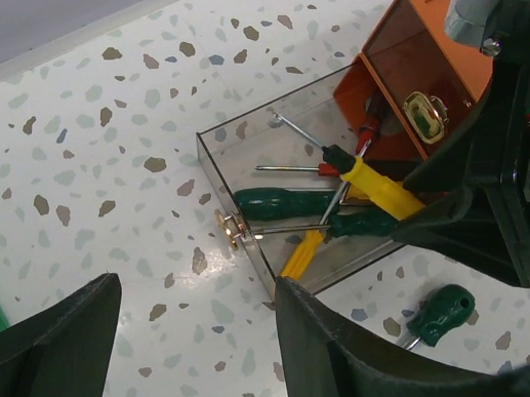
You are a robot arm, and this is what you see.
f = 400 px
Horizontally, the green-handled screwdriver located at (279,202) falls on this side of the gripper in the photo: right
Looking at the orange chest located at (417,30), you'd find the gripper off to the left in this shot.
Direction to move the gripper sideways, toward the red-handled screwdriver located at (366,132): right.
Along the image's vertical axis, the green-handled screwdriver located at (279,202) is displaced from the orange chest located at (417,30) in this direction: down.
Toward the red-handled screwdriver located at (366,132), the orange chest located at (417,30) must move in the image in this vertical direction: down.
